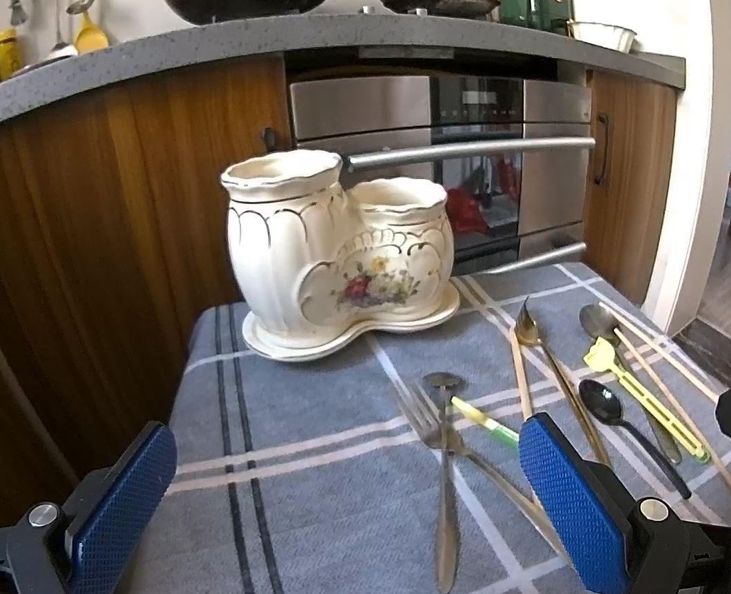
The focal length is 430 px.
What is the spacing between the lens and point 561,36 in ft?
1.84

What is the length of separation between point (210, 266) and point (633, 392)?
1.601 feet

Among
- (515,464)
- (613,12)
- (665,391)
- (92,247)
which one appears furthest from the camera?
(613,12)

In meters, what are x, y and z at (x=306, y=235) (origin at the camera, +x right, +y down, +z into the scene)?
(-0.038, -0.040, 0.271)

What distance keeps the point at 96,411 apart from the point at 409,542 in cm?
54.5

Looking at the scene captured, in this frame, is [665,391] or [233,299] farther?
[233,299]

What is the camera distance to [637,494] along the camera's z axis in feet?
0.65

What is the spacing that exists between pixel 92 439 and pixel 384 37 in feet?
2.36

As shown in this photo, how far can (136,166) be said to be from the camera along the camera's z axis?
42.6 cm

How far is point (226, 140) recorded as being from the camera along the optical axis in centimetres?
46.3

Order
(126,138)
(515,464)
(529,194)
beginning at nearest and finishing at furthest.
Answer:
(515,464) → (126,138) → (529,194)

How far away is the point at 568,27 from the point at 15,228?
4.313 ft

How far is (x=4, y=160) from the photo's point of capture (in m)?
0.34

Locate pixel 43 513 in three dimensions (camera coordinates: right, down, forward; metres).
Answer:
(-0.063, 0.043, 0.057)

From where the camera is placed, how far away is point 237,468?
0.24 metres

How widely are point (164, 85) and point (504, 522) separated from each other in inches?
20.25

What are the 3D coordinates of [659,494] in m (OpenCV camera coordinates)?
(0.183, 0.120, 0.195)

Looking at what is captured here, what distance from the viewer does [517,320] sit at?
36.1 centimetres

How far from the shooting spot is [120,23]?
0.71 m

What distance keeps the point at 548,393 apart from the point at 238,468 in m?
0.22

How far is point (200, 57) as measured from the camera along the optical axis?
0.38 metres

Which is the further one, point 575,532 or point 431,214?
point 431,214

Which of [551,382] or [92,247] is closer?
[551,382]
